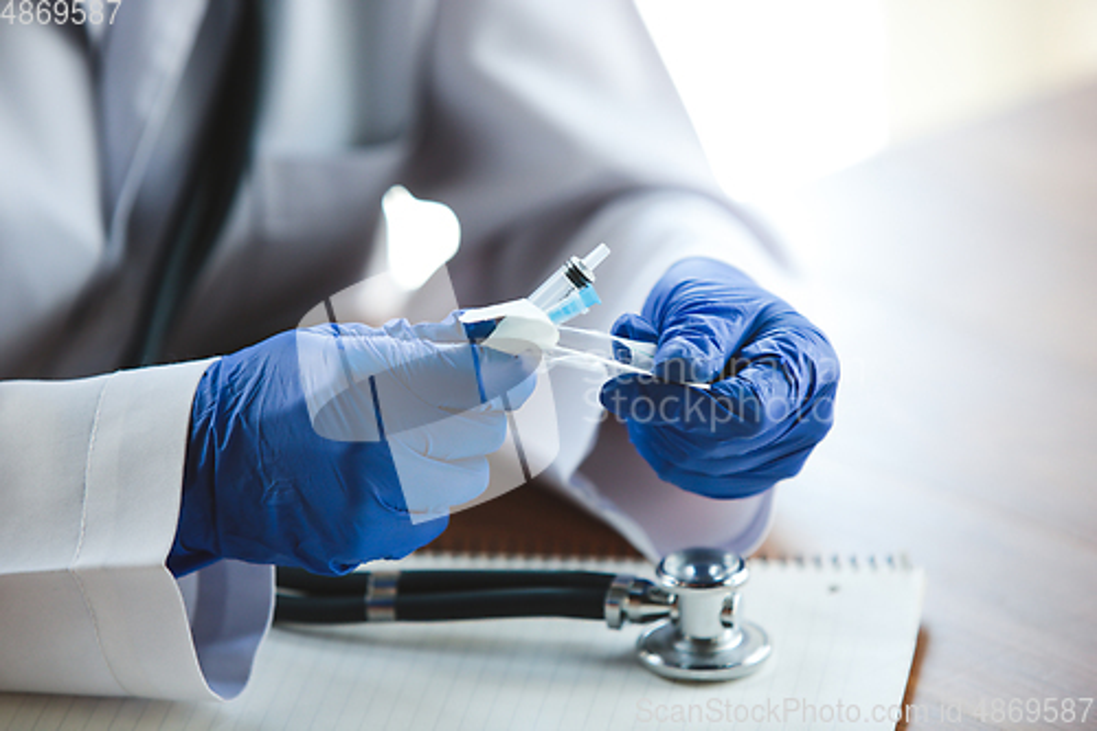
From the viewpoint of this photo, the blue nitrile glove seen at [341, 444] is forty-five centimetres away.
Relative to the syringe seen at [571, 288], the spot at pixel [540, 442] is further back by seven centimetres.
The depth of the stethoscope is fifty centimetres.
